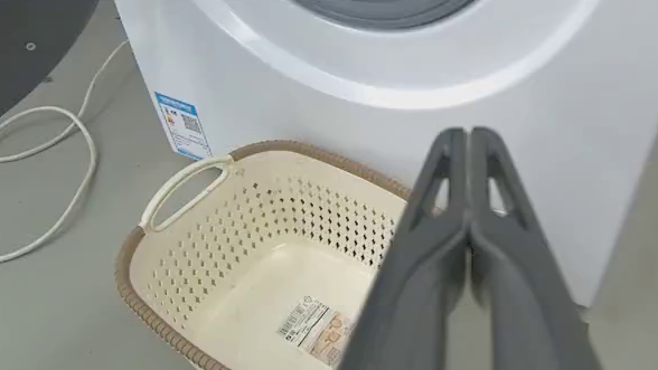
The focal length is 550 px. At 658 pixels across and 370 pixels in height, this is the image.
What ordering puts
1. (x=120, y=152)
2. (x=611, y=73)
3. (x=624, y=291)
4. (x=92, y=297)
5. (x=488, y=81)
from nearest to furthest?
(x=611, y=73) < (x=488, y=81) < (x=624, y=291) < (x=92, y=297) < (x=120, y=152)

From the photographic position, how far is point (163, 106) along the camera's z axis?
794 millimetres

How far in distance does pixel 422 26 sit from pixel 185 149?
0.460 meters

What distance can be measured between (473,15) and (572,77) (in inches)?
4.00

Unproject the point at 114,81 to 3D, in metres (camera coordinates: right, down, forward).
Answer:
(-0.380, -0.191, 1.073)

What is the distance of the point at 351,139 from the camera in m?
0.624

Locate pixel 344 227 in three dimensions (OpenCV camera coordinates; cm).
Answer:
(1.9, 5.1, 69.5)

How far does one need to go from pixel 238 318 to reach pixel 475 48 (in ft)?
1.377

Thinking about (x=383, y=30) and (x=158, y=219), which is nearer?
(x=383, y=30)

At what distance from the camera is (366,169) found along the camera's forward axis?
0.630 metres

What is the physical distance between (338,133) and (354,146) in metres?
0.023

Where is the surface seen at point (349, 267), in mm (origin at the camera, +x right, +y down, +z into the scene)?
(27, 102, 713)

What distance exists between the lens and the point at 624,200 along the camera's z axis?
0.466m

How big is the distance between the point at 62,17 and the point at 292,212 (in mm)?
327

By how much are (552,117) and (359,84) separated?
8.32 inches

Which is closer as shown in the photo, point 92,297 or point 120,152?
point 92,297

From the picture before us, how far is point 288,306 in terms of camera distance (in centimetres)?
69.4

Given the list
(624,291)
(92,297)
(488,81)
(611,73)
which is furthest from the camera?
(92,297)

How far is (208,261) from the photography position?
688mm

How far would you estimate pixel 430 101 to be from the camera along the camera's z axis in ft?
1.724

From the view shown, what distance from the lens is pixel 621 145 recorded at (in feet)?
1.407

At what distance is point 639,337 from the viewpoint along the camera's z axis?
0.605 meters

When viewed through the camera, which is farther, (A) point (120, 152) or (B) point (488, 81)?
(A) point (120, 152)
